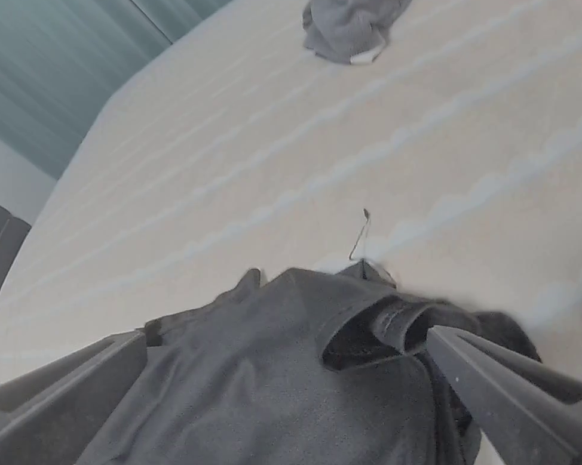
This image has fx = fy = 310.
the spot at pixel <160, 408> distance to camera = 7.4 inches
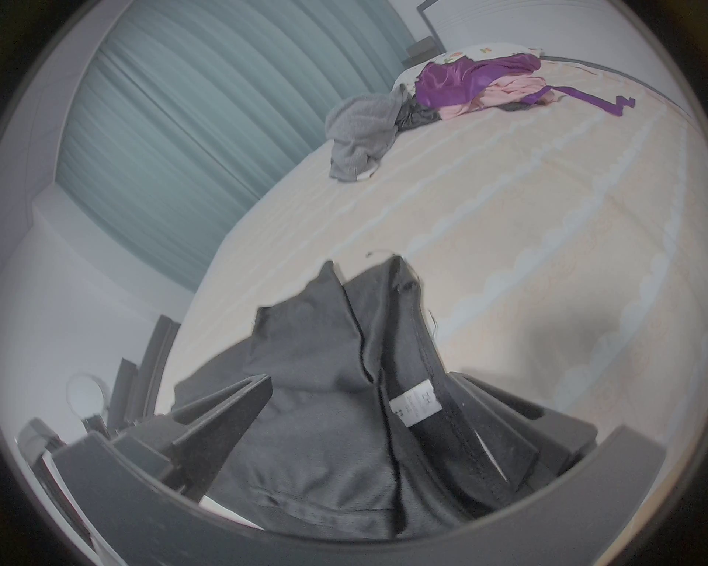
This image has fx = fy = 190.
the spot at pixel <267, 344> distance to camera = 8.1 inches
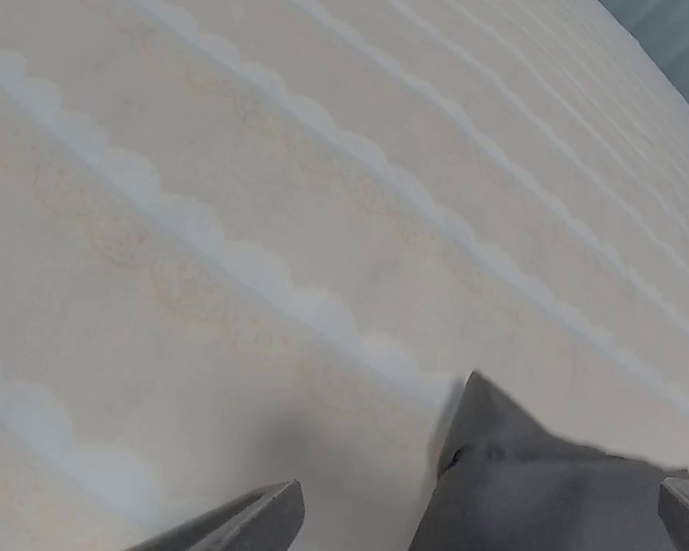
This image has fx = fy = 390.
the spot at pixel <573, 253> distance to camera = 8.2 inches
